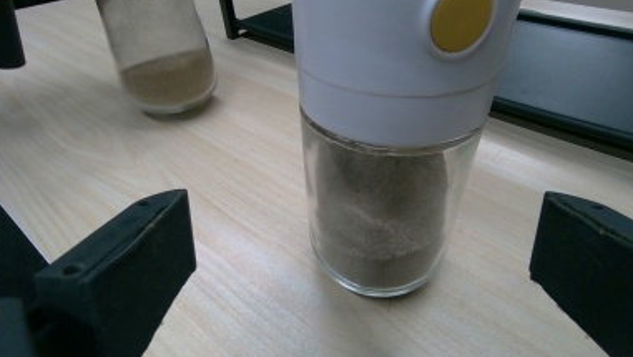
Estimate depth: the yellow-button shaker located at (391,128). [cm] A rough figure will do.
9 cm
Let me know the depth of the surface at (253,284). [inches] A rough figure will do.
6 in
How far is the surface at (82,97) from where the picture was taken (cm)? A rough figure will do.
28 cm
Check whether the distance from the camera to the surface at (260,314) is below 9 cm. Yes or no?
no
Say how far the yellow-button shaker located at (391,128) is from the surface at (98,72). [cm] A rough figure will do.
31 cm
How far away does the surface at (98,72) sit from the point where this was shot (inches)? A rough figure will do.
12 in
